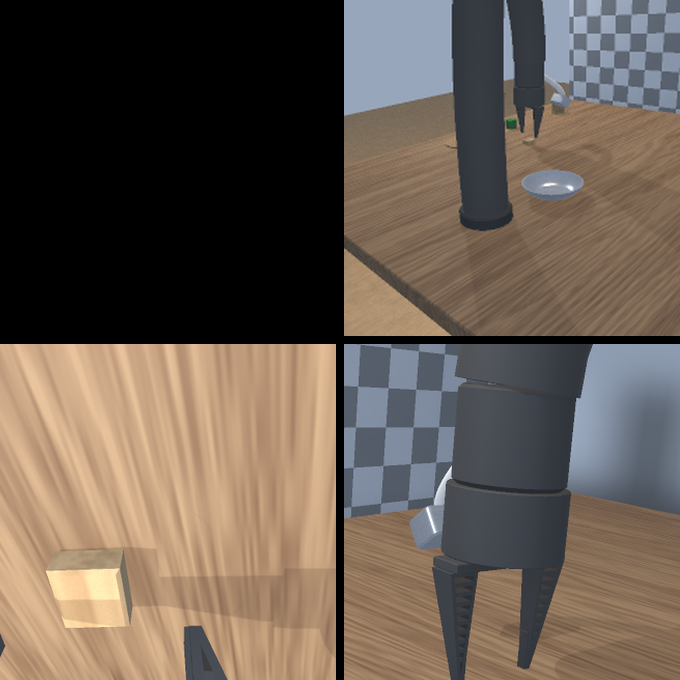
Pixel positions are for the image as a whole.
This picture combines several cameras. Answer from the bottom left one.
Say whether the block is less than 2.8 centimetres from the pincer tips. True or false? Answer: true
